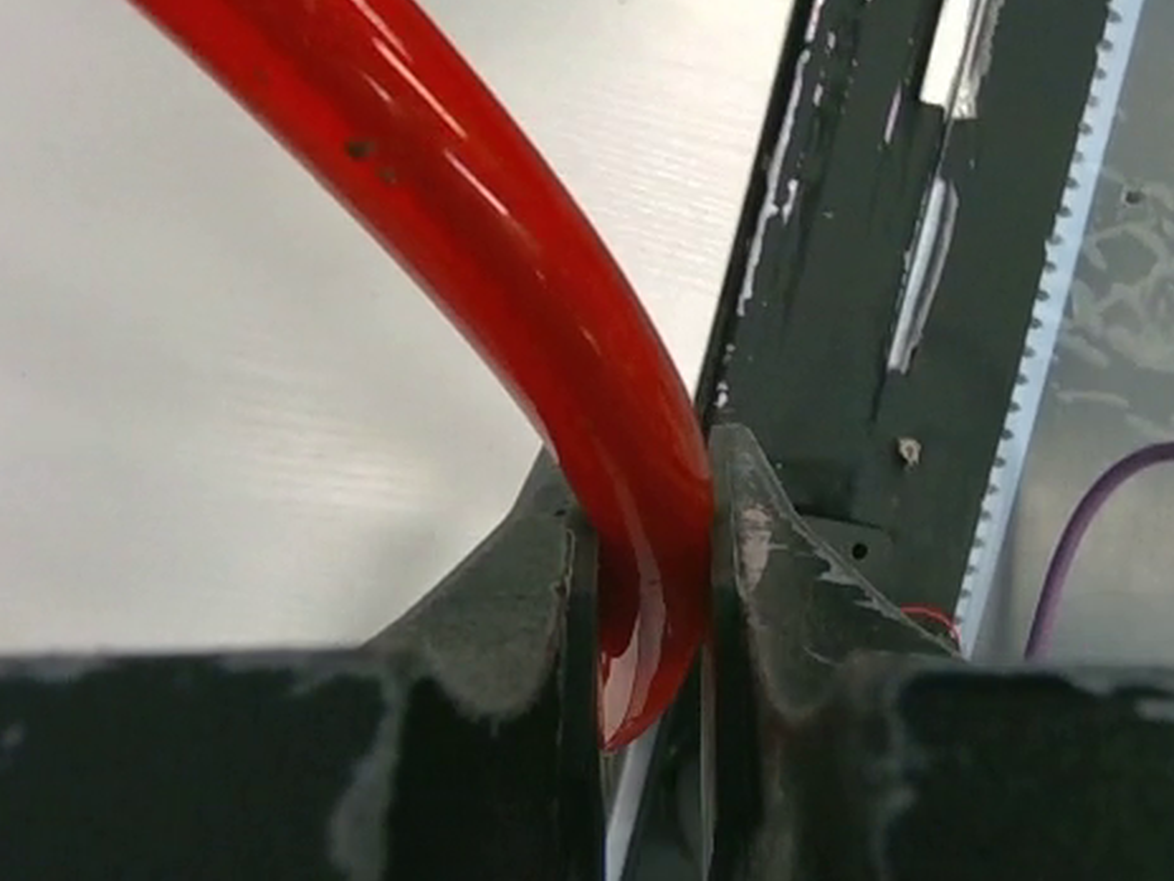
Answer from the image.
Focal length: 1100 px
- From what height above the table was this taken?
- It's 14.7 inches up.
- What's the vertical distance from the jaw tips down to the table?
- I'd estimate 9.0 inches.
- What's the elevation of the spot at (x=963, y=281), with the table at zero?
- Its height is 0.0 inches.
